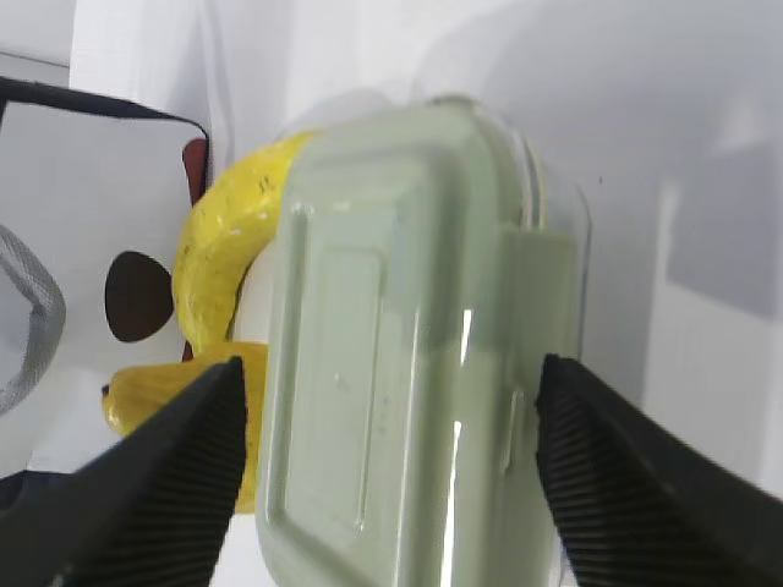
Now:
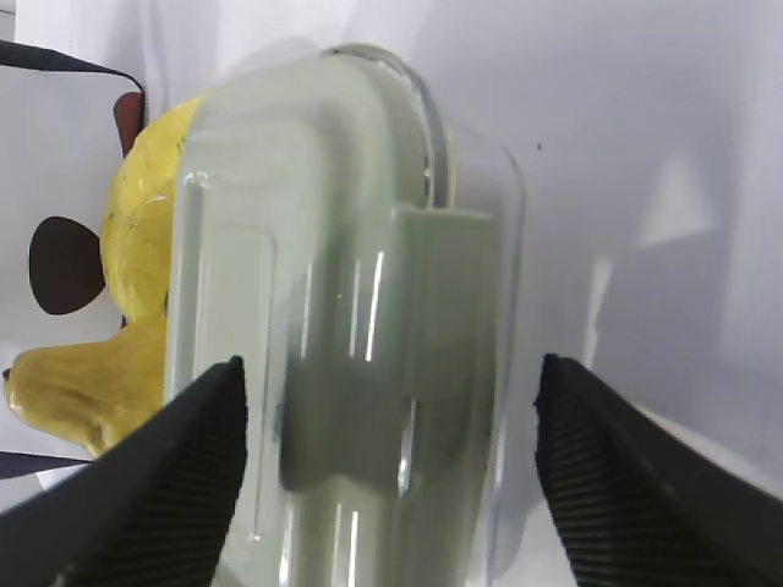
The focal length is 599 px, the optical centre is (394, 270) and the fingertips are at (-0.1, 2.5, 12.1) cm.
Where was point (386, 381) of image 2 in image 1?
[489, 374]
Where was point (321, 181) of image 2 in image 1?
[433, 206]
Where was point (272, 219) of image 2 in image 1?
[380, 242]
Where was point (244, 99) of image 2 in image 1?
[349, 140]
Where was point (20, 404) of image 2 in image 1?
[117, 416]
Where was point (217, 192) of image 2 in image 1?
[323, 221]
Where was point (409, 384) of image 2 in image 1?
[509, 377]
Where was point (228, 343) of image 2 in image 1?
[333, 356]
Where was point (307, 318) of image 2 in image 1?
[418, 325]
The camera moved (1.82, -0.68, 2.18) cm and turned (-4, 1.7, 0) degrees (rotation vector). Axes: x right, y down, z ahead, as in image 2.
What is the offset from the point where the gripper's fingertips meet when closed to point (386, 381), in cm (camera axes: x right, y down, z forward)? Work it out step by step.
Same point in image 1: (489, 374)
Lens distortion: small
Without the rotation = (489, 374) rotated by (4, -1.7, 0) degrees = (470, 331)
Shift in x = 470 - 386 = 84 px
Pixels from centre = 470 - 394 = 76 px
Depth = (focal length · move right - pixels from centre · move ahead) / shift = (599 · 1.82 - 76 · 2.18) / 84 = (1090.18 - 165.68) / 84 = 924.5 / 84 = 11.0 cm
Right of the camera = (x - centre x) · depth / focal length = (386 - 394) · 11.0 / 599 = -0.1 cm
Down from the camera = (y - centre y) · depth / focal length = (381 - 270) · 11.0 / 599 = 2.0 cm
From the fingertips = (right, down, depth) - fingertips = (-0.1, 2.0, 11.0) - (-0.1, 2.5, 12.1) = (0.0, -0.5, -1.1) cm
Between the fingers? yes
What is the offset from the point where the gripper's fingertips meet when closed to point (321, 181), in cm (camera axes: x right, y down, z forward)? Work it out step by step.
Same point in image 1: (433, 206)
Lens distortion: small
Without the rotation = (433, 206) rotated by (4, -1.7, 0) degrees = (415, 163)
Shift in x = 415 - 321 = 94 px
Pixels from centre = 415 - 394 = 21 px
Depth = (focal length · move right - pixels from centre · move ahead) / shift = (599 · 1.82 - 21 · 2.18) / 94 = (1090.18 - 45.78) / 94 = 1044.4 / 94 = 11.1 cm
Right of the camera = (x - centre x) · depth / focal length = (321 - 394) · 11.1 / 599 = -1.4 cm
Down from the camera = (y - centre y) · depth / focal length = (181 - 270) · 11.1 / 599 = -1.6 cm
From the fingertips = (right, down, depth) - fingertips = (-1.4, -1.6, 11.1) - (-0.1, 2.5, 12.1) = (-1.3, -4.1, -1.0) cm
Between the fingers? no
